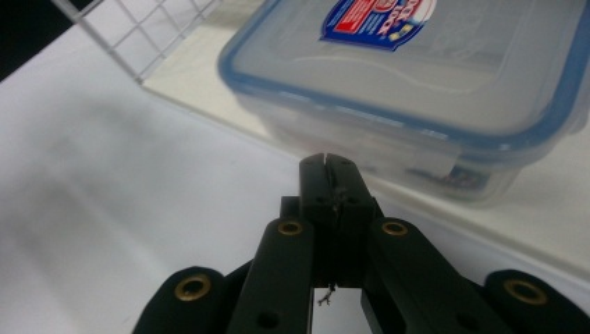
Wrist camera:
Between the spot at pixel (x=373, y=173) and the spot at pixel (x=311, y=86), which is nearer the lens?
The nearer one is the spot at pixel (x=311, y=86).
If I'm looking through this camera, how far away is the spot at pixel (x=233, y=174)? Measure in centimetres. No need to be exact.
I'd estimate 18 cm.
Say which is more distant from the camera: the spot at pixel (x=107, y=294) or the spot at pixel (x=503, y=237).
the spot at pixel (x=107, y=294)
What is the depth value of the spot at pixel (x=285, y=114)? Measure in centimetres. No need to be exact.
About 13 cm from the camera.
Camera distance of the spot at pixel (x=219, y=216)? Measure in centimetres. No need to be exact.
The depth is 17 cm.
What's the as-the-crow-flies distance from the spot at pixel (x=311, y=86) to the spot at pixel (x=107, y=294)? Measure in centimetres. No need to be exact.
Estimated: 15 cm.
